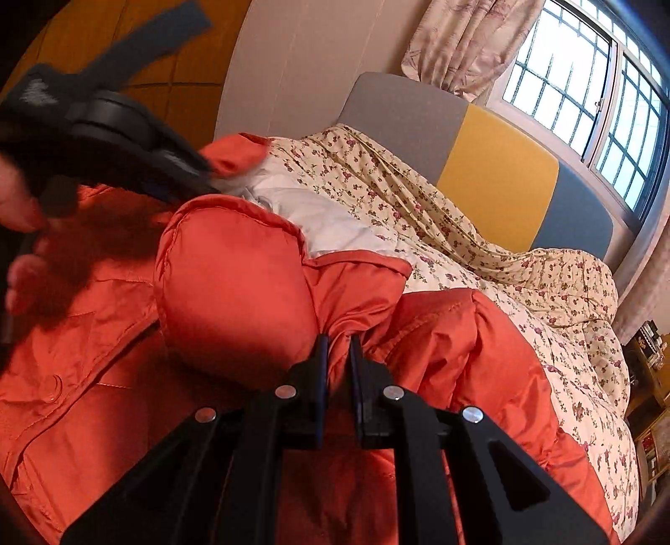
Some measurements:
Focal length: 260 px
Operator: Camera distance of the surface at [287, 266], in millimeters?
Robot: 120 millimeters
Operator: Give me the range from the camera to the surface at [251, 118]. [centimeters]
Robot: 120.1 centimeters
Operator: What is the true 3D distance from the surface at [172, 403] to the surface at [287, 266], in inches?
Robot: 3.4 inches
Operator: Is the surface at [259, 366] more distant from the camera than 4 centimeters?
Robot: yes
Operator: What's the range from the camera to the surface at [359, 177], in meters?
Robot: 0.748 meters
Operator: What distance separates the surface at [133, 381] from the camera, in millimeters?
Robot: 86 millimeters
